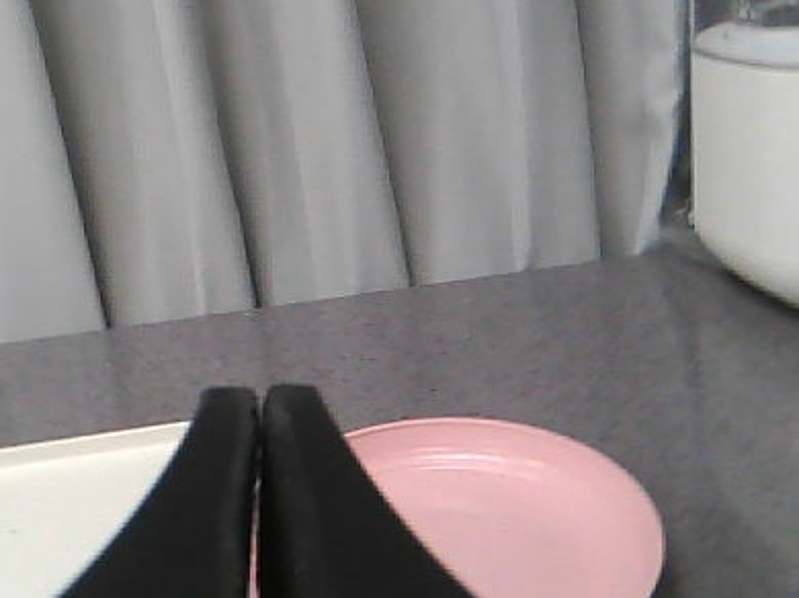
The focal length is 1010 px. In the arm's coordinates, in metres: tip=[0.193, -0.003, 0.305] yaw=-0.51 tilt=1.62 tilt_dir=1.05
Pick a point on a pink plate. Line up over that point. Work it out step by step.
Pink plate: at (509, 537)
Going straight down, the gripper lands: below the image
Offset right in the image ≈ 0.074 m
Offset up in the image ≈ 0.305 m
Image right, in the arm's axes = (cos(yaw), sin(yaw)) = (cos(-0.51), sin(-0.51)) = (0.873, -0.488)
Image up, in the arm's axes = (-sin(yaw), cos(yaw)) = (0.488, 0.873)
Move = offset right × image right + offset up × image up = 0.074 × (0.873, -0.488) + 0.305 × (0.488, 0.873) = (0.213, 0.230) m
Goal = tip + move = (0.193, -0.003) + (0.213, 0.230) = (0.406, 0.227) m
Distance to move = √(0.213² + 0.230²) = 0.313 m
Lined up before moving (within 0.02 m)? 0.313 ≥ 0.02, so no
